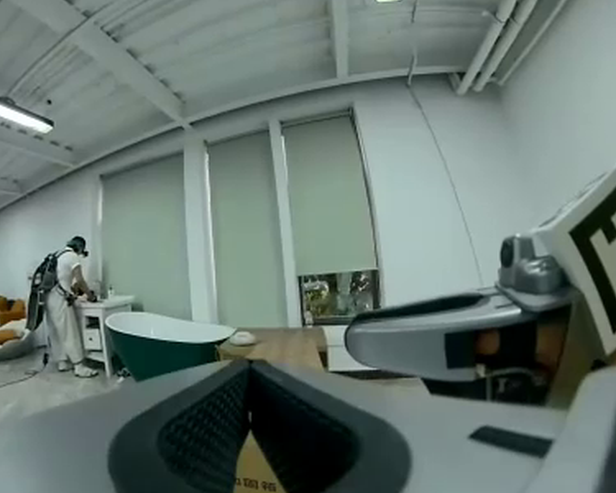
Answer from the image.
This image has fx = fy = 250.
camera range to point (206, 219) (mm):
2423
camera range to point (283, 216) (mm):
2364
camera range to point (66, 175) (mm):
2594
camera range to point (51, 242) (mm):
2536
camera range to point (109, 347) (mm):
1899
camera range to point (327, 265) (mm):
2369
